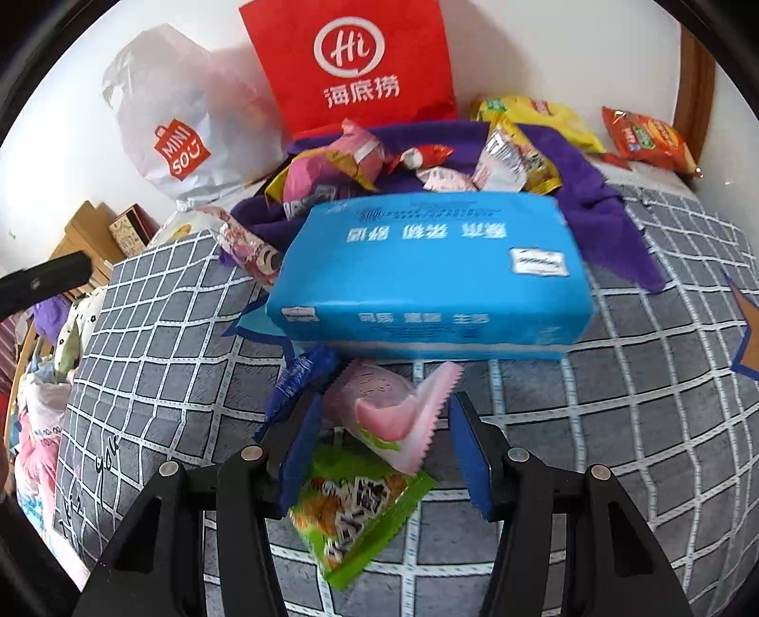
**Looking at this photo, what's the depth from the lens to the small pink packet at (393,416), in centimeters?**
11.2 cm.

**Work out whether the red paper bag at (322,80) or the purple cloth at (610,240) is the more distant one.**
The red paper bag.

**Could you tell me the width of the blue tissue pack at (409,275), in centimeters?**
9.2 cm.

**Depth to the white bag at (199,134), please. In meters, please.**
0.276 m.

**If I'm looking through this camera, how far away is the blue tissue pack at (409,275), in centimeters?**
12.5 cm.

